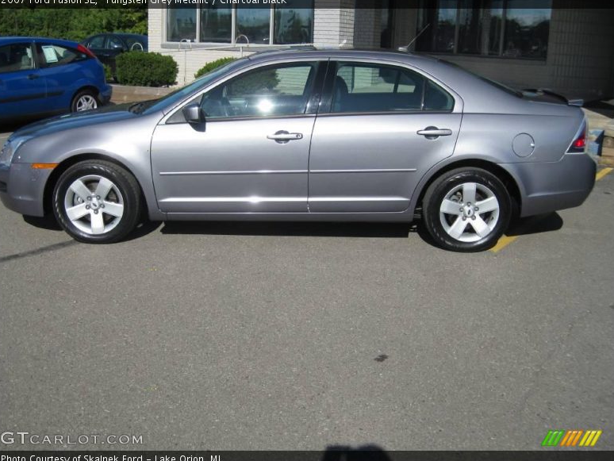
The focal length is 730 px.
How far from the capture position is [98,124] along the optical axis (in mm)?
6176

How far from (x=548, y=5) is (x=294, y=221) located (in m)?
11.2

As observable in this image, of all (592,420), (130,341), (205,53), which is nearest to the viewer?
(592,420)

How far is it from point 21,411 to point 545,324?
3.20 meters

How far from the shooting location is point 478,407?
3.76m

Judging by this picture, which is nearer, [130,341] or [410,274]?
[130,341]

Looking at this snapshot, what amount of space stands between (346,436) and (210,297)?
1.94 m

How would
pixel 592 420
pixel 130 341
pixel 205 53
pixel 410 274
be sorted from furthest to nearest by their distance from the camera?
pixel 205 53 > pixel 410 274 > pixel 130 341 > pixel 592 420

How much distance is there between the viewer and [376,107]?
611cm

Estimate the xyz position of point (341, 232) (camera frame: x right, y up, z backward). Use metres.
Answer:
(0.32, -0.02, -6.76)

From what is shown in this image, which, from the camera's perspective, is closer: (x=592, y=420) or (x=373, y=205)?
(x=592, y=420)

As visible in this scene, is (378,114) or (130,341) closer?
(130,341)

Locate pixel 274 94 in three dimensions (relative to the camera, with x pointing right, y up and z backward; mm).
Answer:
(-278, 1146, -6185)

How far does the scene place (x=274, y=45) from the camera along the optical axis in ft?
55.3

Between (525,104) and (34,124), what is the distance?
14.6 ft

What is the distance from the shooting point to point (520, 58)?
16.0 meters

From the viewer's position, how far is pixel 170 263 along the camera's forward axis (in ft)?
19.1

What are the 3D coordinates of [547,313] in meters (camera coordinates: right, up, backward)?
(1.63, -0.56, -4.96)

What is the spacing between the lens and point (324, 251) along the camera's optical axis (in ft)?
20.3

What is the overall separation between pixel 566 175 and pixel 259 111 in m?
2.62

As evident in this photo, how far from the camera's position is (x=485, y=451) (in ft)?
11.1

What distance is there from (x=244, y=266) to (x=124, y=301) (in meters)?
1.06

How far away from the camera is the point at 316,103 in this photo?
610 centimetres
